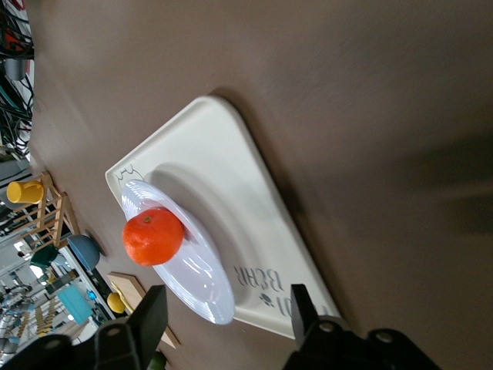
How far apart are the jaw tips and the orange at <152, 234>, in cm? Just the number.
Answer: 22.0
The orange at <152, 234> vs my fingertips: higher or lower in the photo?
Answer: higher
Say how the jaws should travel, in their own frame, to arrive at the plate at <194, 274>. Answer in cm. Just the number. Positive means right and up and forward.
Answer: (-6.6, -10.0, 26.3)
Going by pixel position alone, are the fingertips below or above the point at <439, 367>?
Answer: above
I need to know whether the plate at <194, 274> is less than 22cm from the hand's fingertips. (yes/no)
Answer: no
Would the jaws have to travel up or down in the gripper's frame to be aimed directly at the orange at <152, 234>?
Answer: down
